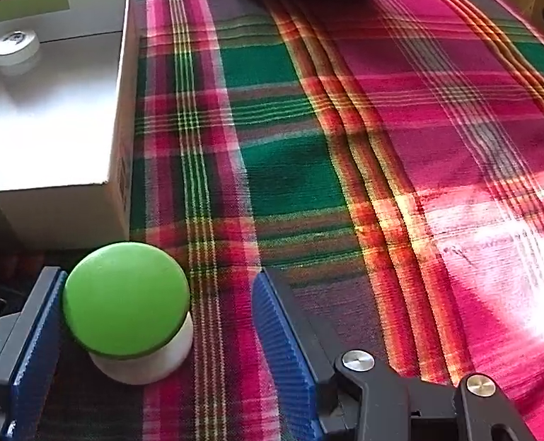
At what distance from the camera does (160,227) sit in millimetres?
149

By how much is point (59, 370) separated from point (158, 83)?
14.0cm

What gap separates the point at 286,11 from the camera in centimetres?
24.3

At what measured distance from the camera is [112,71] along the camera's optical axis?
197 mm

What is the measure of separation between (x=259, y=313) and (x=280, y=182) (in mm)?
64

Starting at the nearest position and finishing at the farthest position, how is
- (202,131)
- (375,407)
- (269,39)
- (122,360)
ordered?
(375,407) → (122,360) → (202,131) → (269,39)

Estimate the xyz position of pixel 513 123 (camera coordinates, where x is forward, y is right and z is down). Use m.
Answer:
(0.202, 0.131, -0.045)

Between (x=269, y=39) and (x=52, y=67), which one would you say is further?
(x=269, y=39)

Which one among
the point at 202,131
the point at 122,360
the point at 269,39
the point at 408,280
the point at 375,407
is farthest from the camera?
the point at 269,39

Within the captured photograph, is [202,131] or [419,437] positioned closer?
[419,437]

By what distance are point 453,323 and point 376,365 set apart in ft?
0.23

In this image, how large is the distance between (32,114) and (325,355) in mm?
171

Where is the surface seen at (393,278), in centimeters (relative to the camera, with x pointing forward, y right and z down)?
(14.7, 4.3, 2.0)

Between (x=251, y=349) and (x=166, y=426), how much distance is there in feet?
0.11

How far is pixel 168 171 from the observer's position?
16.5 cm

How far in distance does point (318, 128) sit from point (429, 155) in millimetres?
51

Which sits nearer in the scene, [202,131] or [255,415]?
[255,415]

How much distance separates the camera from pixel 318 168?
0.564ft

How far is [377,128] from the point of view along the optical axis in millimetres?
187

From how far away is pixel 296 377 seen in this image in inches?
3.32

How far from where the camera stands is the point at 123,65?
151mm

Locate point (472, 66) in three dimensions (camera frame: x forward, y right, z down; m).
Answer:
(0.230, 0.125, -0.085)

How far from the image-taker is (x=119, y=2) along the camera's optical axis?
0.666 feet
